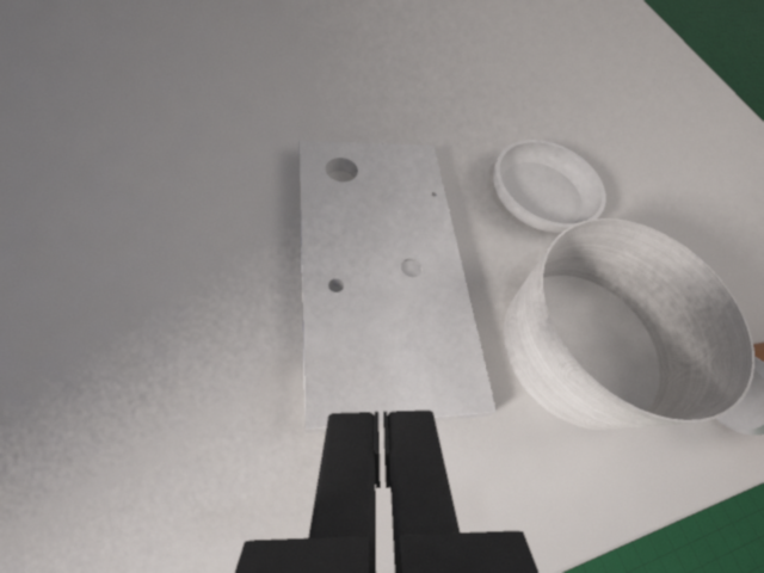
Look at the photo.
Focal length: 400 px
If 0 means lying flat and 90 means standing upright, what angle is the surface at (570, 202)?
0°

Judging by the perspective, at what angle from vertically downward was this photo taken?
29°

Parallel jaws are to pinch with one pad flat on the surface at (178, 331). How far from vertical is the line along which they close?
0°

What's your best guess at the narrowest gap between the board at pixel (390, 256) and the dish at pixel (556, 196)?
4 cm

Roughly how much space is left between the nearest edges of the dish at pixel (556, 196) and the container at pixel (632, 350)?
3 cm

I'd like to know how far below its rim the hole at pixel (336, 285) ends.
1 cm

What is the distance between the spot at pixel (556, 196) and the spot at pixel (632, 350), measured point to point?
14 cm

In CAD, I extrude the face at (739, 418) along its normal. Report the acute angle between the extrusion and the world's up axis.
90°

